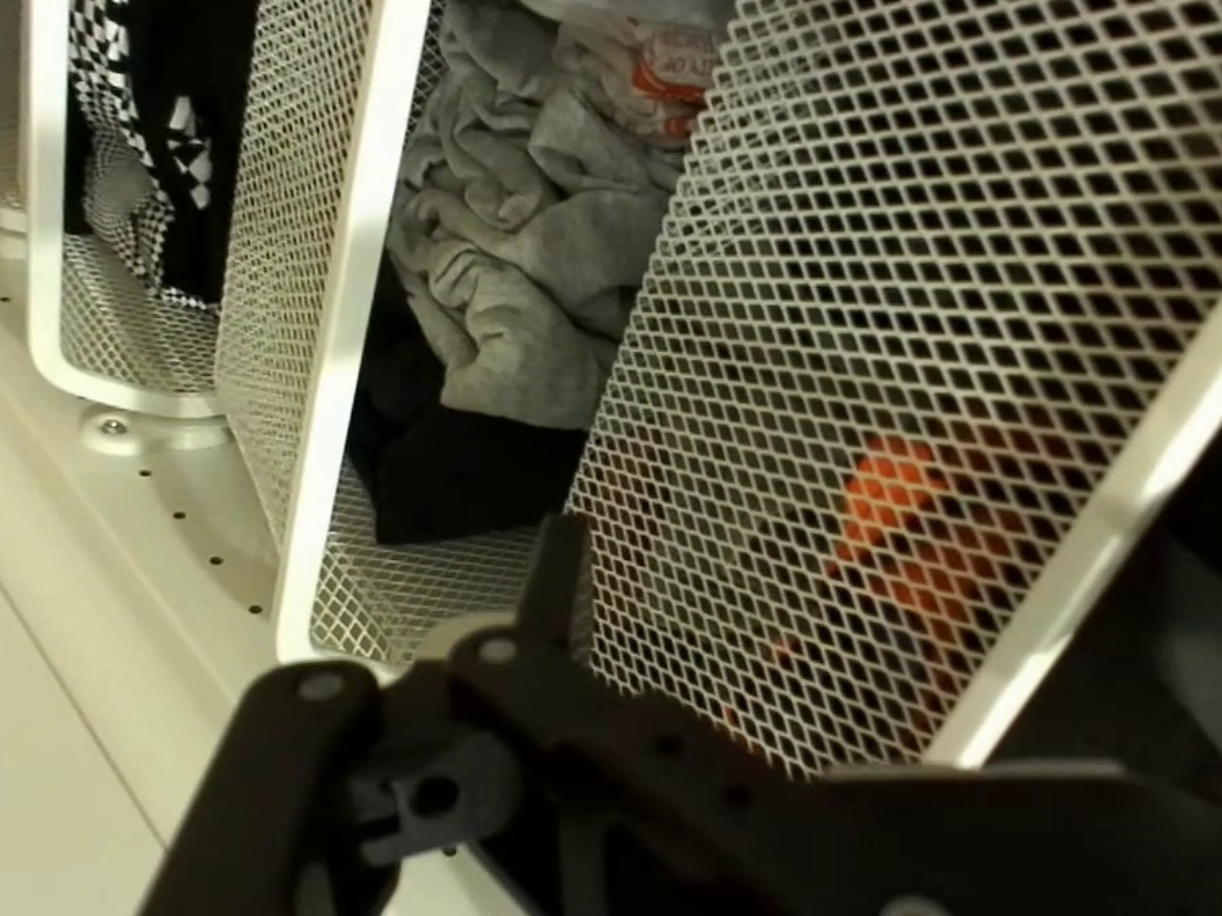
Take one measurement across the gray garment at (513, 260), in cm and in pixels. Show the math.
Real size: about 12.6 cm
Opposite edges: (472, 410), (565, 76)
Apparent size = sqrt((565 - 472)^2 + (410 - 76)^2) = 347 px
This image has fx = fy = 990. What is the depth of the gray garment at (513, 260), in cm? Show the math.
Distance from the camera = focal length * real size / apparent size = 990 * 12.6 / 347 = 35.9 cm
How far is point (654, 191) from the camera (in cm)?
35.4
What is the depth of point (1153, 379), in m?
0.151
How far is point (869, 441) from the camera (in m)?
0.193
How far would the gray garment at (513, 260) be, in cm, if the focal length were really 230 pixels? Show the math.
Distance from the camera = focal length * real size / apparent size = 230 * 12.6 / 347 = 8.4 cm
